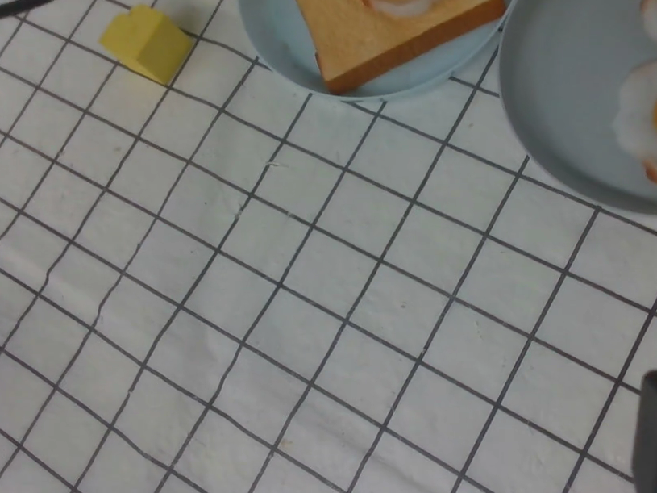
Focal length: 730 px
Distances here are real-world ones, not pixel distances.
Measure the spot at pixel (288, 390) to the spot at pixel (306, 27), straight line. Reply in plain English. Estimated: 9.1 inches.
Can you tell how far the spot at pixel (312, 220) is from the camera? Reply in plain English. 17.4 inches, roughly.
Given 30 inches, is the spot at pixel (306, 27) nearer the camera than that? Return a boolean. true
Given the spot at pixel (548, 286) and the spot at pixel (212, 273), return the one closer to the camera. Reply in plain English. Closer: the spot at pixel (548, 286)
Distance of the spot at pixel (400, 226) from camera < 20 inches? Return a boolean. true
